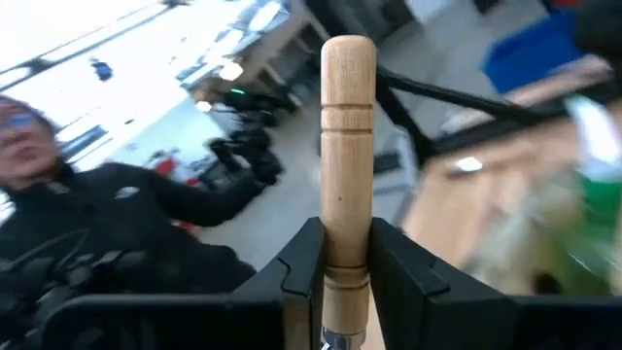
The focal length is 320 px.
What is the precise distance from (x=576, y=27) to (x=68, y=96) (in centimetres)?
466.7

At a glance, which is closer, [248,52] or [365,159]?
[365,159]

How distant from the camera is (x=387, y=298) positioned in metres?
0.079

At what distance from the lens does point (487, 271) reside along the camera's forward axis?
0.255 meters

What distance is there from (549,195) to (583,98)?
366 mm

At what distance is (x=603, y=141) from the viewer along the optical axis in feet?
0.753

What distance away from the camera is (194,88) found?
4328 millimetres

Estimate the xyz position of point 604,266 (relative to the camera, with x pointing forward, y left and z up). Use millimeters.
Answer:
(233, -218, -67)

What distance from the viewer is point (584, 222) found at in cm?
26.2

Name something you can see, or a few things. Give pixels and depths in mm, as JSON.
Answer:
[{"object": "wooden-handled rake", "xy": [346, 146], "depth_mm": 94}]

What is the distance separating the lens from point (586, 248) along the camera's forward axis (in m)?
0.253

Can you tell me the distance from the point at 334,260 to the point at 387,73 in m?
0.625

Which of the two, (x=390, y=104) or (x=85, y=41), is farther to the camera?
(x=85, y=41)

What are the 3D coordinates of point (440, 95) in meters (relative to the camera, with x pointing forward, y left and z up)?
(0.619, -0.253, 0.160)

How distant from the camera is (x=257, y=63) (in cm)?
469.4

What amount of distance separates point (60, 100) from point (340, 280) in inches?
186.24

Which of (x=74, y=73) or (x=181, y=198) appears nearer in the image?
(x=181, y=198)

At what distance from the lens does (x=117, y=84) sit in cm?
391.2
